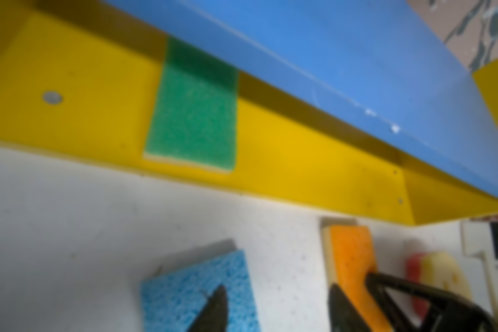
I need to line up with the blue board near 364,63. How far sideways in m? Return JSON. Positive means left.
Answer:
{"left_m": -0.052}
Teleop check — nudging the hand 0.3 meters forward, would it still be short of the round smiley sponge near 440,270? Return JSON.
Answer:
{"result": false}
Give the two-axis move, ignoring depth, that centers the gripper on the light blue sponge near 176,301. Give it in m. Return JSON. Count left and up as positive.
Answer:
{"left_m": 0.068, "up_m": -0.047}
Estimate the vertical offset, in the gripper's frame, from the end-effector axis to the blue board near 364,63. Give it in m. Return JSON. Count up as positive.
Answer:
{"up_m": 0.090}
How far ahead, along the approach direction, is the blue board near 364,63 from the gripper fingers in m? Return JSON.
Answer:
{"result_m": 0.069}
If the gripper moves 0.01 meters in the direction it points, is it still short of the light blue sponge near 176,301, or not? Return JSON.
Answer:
{"result": true}
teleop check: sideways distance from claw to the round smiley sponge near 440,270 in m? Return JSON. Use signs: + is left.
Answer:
{"left_m": -0.235}
